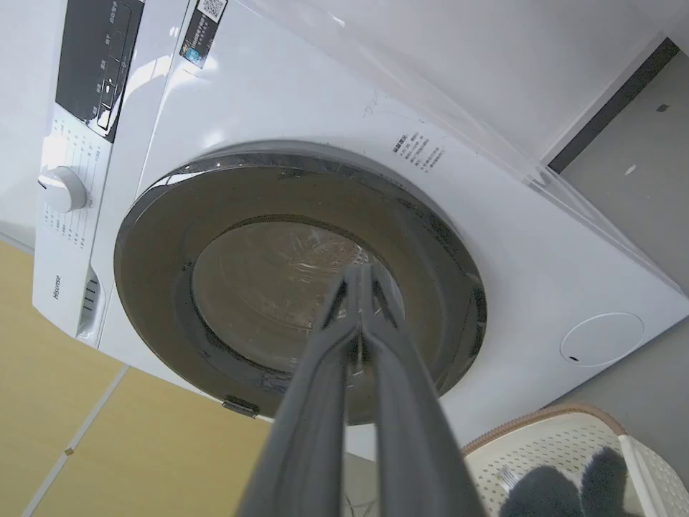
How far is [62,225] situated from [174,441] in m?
0.836

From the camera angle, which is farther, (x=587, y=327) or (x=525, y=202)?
(x=587, y=327)

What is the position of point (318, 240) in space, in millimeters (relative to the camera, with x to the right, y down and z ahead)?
(-35, -25, 493)

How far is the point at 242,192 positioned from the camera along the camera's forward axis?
375mm

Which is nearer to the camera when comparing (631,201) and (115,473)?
(631,201)

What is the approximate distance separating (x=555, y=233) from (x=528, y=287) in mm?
82

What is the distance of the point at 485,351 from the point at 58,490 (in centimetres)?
106.9

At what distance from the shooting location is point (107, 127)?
0.391 metres

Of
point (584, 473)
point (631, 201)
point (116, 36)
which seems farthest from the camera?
point (631, 201)

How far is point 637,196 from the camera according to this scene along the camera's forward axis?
0.642m

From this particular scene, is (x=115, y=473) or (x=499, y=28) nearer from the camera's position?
(x=499, y=28)

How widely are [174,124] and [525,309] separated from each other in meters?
0.483

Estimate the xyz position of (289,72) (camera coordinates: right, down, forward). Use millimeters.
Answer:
(-51, -174, 330)

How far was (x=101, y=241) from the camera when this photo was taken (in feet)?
1.599

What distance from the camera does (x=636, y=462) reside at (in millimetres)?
323

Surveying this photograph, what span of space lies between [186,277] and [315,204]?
22.4 centimetres

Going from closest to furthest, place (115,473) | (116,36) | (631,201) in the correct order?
(116,36) < (631,201) < (115,473)

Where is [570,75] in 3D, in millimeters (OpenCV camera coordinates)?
(487, -396, 733)

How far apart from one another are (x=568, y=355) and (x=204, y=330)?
54.9 cm

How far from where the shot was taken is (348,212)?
1.230 feet

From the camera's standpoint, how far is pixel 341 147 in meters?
0.366

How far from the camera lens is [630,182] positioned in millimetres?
670

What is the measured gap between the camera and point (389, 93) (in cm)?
33.2
